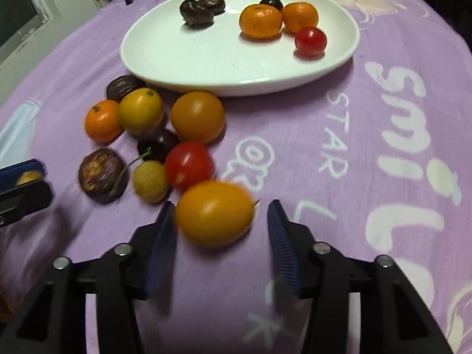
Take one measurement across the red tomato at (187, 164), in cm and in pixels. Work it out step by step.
Actual size ≈ 2.7 cm
Edges: (166, 175), (209, 154)
Apparent size = sqrt((209 - 166)^2 + (175 - 154)^2) = 48 px
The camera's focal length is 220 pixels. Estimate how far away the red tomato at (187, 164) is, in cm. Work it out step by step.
Distance = focal length * actual size / apparent size = 220 * 2.7 / 48 = 12.4 cm
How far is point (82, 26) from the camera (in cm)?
40.5
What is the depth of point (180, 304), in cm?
9.9
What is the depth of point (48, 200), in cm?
9.6
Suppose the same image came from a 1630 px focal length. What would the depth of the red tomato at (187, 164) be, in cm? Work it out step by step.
Distance = focal length * actual size / apparent size = 1630 * 2.7 / 48 = 91.7 cm
